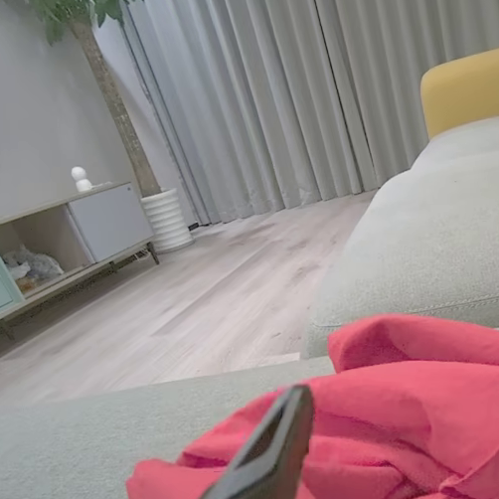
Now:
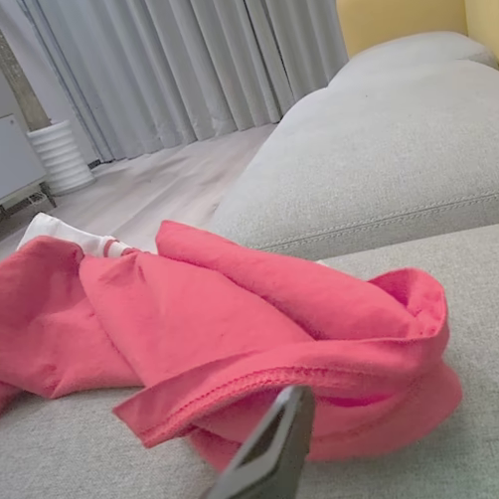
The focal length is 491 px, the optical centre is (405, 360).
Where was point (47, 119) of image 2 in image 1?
[158, 187]
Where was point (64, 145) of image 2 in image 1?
[170, 210]
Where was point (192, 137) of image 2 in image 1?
[280, 205]
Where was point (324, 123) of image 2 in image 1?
[418, 207]
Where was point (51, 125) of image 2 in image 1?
[161, 192]
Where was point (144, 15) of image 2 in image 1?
[248, 99]
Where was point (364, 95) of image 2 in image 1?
[452, 180]
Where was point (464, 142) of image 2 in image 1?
out of view
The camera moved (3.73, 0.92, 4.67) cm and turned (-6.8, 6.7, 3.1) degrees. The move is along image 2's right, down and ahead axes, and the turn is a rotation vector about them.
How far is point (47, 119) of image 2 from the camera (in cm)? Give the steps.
Match in image 1: (158, 187)
Lens distortion: too large to triangulate
Depth by eye ~ 275.0 cm
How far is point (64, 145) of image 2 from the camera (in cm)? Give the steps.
Match in image 1: (170, 210)
Lens distortion: too large to triangulate
Depth by eye ~ 270.7 cm
